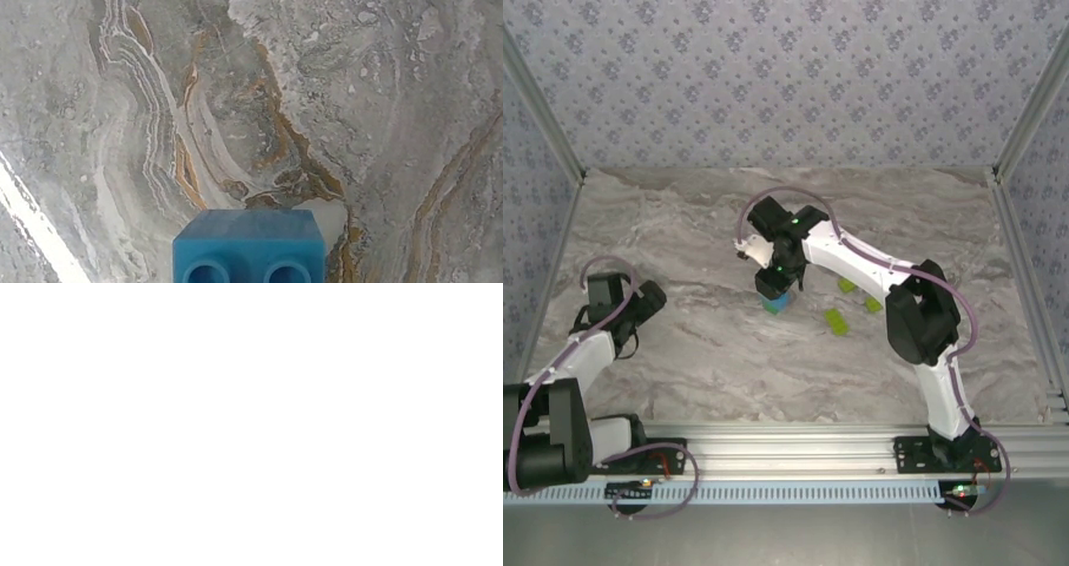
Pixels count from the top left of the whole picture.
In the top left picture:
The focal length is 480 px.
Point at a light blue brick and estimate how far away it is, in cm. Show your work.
Pixel: (247, 261)
Edge pixels: (173, 261), (324, 261)
Size in the image = 324 − 173 = 151 px
Actual size ≈ 2.9 cm
Depth = focal length × actual size / size in the image = 480 × 2.9 / 151 = 9.2 cm
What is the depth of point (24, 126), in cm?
17.7
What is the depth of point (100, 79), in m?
0.172
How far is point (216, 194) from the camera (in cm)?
17.5
